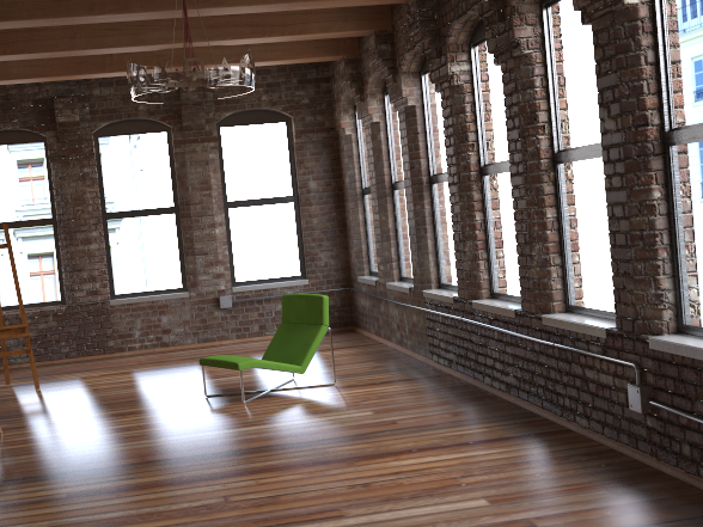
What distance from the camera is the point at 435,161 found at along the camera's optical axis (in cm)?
972

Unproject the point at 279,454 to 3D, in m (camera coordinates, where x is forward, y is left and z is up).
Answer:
(6.65, 0.46, -1.20)

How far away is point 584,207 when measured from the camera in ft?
21.6

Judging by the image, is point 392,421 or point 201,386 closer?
point 392,421

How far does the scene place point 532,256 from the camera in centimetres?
709

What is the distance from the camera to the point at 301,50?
11.1 m

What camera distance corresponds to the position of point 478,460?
6.06 meters

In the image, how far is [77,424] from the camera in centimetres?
834

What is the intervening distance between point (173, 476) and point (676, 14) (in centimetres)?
380

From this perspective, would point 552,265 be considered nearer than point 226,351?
Yes

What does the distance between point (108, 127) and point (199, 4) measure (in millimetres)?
5076

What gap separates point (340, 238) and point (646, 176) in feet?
25.9

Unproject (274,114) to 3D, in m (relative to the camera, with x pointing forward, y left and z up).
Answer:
(13.17, 0.96, 1.86)

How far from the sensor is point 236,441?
7.16m

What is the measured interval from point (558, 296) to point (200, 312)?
675 centimetres

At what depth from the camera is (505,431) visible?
22.1 feet

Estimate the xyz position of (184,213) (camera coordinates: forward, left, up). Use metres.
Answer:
(12.89, 2.04, 0.61)

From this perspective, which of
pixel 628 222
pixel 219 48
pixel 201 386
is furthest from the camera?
pixel 201 386

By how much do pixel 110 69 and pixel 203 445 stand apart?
5062 mm

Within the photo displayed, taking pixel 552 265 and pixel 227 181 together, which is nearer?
pixel 552 265

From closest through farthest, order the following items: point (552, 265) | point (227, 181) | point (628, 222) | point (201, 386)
point (628, 222) → point (552, 265) → point (201, 386) → point (227, 181)

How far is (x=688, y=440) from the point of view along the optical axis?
526 cm

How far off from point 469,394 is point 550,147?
2148 mm
